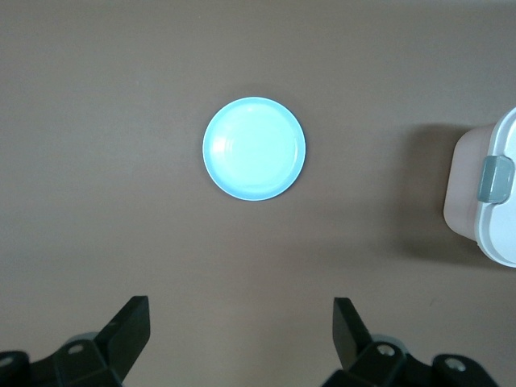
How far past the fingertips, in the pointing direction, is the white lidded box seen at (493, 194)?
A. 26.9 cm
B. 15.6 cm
A. 26.9 cm

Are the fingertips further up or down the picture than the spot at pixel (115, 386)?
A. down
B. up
B. up

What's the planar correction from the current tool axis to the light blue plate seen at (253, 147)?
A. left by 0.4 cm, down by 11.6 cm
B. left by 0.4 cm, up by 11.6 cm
B. left by 0.4 cm, up by 11.6 cm

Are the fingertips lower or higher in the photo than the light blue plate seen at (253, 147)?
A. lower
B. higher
A. lower

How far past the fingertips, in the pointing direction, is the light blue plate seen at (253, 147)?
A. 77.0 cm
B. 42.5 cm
B. 42.5 cm

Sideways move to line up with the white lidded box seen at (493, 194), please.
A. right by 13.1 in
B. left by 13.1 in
A. right by 13.1 in

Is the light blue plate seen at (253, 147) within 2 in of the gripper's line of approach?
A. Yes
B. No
B. No

